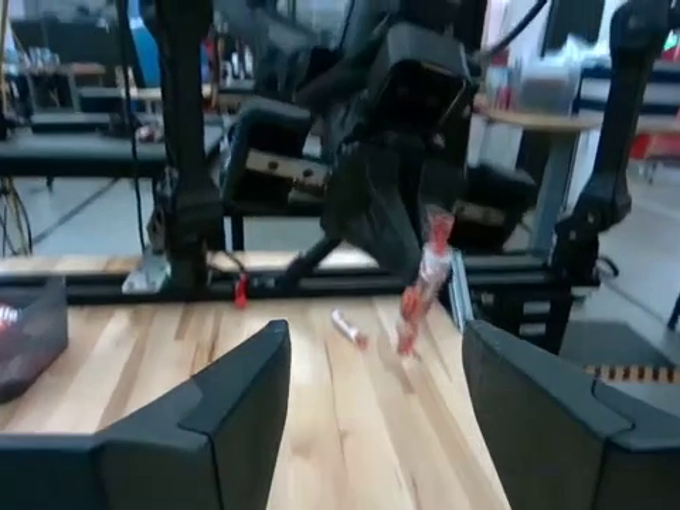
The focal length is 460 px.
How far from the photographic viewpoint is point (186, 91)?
0.54 m

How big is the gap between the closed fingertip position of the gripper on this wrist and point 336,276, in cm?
59.2

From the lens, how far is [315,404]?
456mm

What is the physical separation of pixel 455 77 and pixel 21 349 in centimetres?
45.9

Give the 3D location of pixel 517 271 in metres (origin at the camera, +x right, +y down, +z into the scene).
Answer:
(0.286, 0.026, 0.739)

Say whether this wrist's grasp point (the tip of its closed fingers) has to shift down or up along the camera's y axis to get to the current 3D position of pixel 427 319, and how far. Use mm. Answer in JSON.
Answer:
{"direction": "down", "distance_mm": 68}

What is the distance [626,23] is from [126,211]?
3586 mm

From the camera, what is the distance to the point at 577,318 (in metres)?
2.38

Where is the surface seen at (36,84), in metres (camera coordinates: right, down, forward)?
(-2.983, -1.675, 4.451)

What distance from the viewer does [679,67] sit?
2.12 m

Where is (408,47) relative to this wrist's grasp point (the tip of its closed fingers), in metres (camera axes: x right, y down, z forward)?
(0.027, -0.131, 0.136)

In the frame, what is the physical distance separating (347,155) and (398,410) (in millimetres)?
302

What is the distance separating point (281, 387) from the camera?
9.2cm

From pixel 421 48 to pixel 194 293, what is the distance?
491mm

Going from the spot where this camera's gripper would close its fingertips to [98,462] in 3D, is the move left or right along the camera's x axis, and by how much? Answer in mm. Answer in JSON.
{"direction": "left", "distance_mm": 28}

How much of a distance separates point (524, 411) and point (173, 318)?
58.1cm

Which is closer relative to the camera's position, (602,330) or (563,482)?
(563,482)

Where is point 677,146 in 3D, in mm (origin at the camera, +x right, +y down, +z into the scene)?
(3320, -1065, 4492)

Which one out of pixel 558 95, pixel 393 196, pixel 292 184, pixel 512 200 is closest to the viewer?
pixel 393 196

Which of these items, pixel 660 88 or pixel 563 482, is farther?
pixel 660 88

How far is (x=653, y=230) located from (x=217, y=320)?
13.592 feet

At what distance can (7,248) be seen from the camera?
1041mm

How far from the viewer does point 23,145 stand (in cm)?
89.3

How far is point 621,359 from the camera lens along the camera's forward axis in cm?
203.9

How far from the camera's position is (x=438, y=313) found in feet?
2.10

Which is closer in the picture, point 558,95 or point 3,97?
point 3,97

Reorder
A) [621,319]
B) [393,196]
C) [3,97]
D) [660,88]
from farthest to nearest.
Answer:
[621,319], [660,88], [3,97], [393,196]
